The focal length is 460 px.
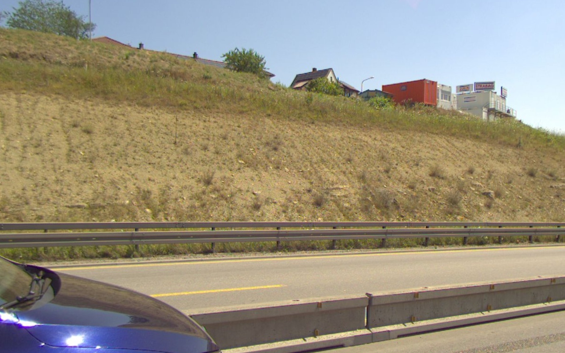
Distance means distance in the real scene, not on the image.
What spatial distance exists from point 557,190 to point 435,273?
85.6ft

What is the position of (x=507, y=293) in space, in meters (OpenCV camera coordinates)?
(3.11, 1.54, 6.17)

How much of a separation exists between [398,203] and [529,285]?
15.8 m

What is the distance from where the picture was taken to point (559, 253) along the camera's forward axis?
14.1 meters

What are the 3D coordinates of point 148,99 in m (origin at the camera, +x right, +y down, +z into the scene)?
(-6.51, -3.59, 23.56)

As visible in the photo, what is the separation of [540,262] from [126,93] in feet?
64.1

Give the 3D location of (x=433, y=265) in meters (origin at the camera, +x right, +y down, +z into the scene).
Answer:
(3.56, 2.02, 10.65)

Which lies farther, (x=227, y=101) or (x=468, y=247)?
(x=227, y=101)

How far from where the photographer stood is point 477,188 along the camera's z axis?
26.8 metres

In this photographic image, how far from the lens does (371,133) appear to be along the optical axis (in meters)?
29.0

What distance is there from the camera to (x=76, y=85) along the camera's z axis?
74.5ft

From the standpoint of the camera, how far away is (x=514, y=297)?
20.5ft

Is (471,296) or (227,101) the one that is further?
(227,101)

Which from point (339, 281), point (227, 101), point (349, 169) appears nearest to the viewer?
point (339, 281)

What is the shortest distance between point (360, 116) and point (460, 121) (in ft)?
35.7

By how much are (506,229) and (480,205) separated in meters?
7.16

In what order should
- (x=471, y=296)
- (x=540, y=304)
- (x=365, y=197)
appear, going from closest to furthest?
(x=471, y=296) < (x=540, y=304) < (x=365, y=197)

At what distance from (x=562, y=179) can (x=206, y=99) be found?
85.3 feet

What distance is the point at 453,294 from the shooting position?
5723mm

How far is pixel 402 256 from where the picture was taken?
12268 millimetres

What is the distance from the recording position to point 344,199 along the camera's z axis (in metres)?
20.6

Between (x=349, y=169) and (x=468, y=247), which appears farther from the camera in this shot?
(x=349, y=169)

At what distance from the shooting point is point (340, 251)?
43.8 feet
